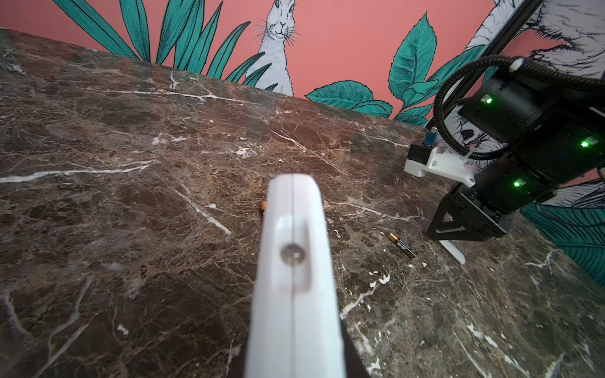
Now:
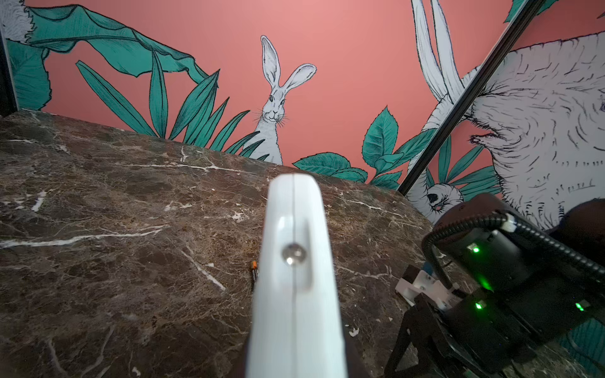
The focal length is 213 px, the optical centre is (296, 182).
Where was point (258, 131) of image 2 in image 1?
[263, 52]
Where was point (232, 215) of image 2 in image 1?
[235, 151]
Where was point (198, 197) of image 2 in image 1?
[194, 129]
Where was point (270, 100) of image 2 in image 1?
[276, 6]
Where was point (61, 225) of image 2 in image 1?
[18, 159]
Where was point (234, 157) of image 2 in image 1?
[236, 86]
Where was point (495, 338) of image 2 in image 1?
moved
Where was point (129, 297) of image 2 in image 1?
[110, 243]
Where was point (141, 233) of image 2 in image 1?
[123, 169]
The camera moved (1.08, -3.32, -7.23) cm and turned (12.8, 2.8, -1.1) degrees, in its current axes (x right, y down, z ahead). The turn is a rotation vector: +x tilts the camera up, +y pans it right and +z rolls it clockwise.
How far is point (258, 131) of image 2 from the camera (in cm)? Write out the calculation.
Match in image 1: (263, 52)
Lens distortion: small, but non-square pixels can throw off triangulation
Estimated depth ≈ 63.2 cm
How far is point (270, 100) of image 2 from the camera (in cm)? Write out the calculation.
Match in image 1: (276, 6)
Lens distortion: small, but non-square pixels can throw off triangulation
Estimated depth ≈ 59.8 cm
